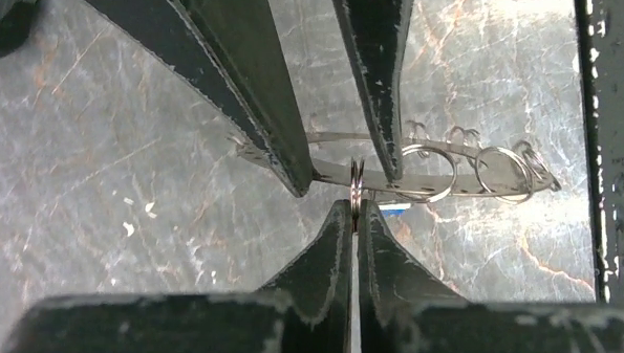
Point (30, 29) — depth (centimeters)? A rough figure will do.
Approximately 37 centimeters.
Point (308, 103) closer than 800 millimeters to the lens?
Yes
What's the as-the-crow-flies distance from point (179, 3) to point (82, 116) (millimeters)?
It comes to 322 millimeters.
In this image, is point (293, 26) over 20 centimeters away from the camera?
Yes
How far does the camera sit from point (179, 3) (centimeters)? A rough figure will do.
The depth is 9 centimeters.
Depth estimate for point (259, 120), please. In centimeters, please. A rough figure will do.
Around 12 centimeters.
